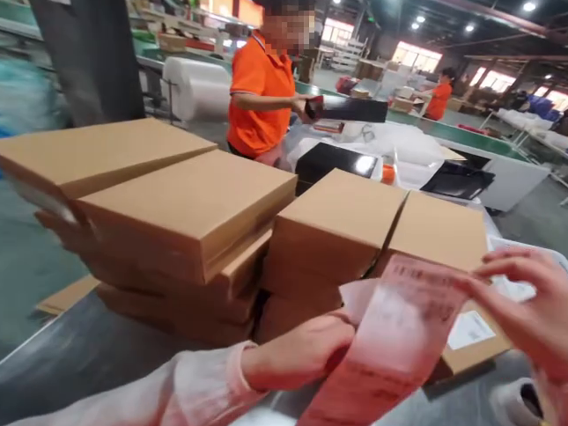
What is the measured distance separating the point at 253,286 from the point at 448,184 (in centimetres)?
97.1

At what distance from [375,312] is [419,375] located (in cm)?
8.3

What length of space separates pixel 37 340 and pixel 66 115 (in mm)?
2704

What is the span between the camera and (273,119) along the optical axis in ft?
4.309

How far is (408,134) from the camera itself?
1.749 m

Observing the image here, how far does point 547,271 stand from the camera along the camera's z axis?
16.1cm

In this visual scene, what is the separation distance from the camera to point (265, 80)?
3.749 ft

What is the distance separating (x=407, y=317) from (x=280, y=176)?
0.971ft

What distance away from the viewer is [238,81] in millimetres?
1138

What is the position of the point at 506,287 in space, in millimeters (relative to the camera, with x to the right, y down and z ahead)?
(162, 75, 174)

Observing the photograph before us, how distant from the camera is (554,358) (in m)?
0.142

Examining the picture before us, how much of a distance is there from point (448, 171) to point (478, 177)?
0.145 metres

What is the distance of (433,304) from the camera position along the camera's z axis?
0.221 meters

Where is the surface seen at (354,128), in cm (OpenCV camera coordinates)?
(49.7, -80.1, 191.4)

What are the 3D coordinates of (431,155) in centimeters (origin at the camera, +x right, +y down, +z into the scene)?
(87.1, -46.1, 150.0)

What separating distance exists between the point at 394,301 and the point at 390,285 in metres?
0.018

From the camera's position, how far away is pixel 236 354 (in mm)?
264

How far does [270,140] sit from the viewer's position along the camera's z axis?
1397mm
